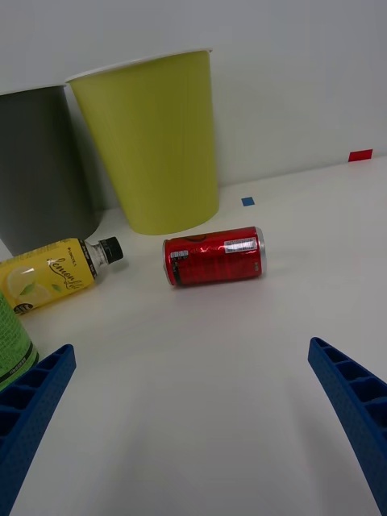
Q1. To grasp the short red can at 214,255, what opening width is needed?
A1. 5.4 cm

Q2. What's the end-to-end length of the short red can at 214,255?
A2. 10.4 cm

Q3. What distance is there between the gray bin at 36,176 and the yellow bottle at 52,275?
A3. 17.5 cm

Q4. What's the distance to the light green bin at 154,141 from the camera position?
A4. 41.0 cm

Q5. Depth check: which is nearer the camera, the gray bin at 36,176 or the yellow bottle at 52,275?
A5. the yellow bottle

